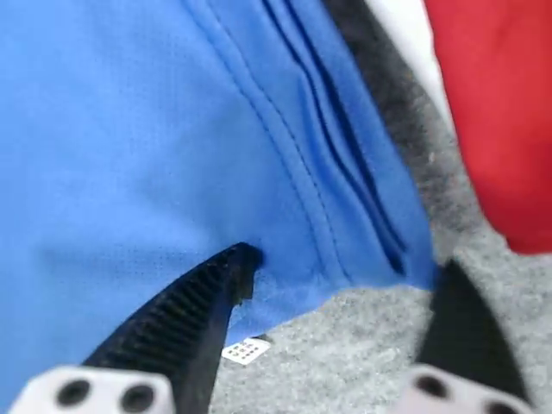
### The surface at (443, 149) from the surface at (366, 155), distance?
around 2.1 cm

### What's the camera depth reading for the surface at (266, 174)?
around 10.9 cm

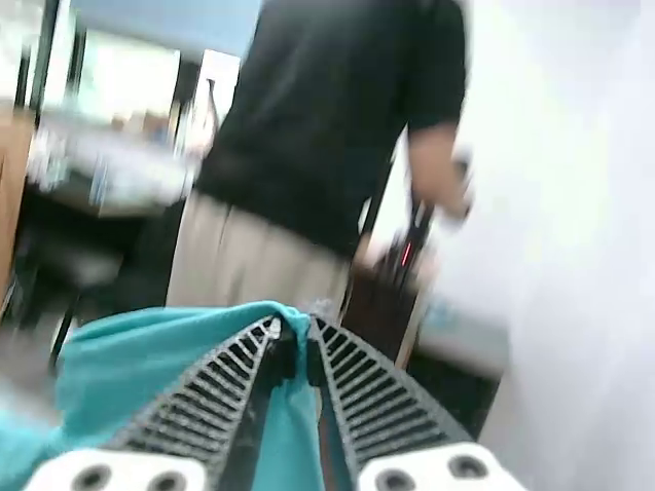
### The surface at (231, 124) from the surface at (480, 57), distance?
around 124.6 cm

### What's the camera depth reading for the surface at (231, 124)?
around 72.4 cm

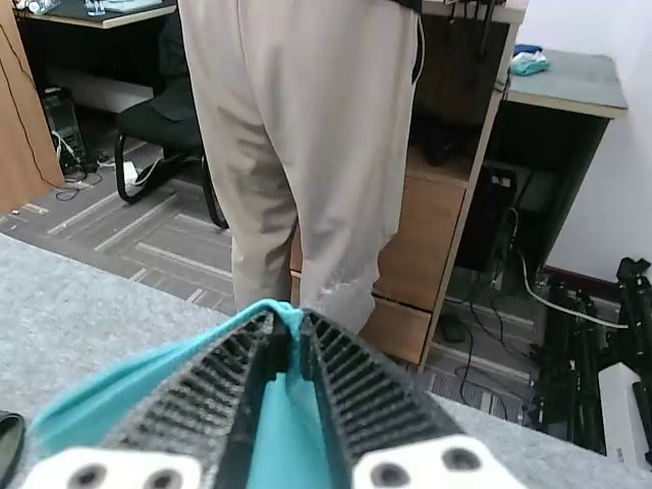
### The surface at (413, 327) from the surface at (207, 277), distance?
around 68.5 cm

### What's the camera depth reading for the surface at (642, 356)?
around 104.3 cm

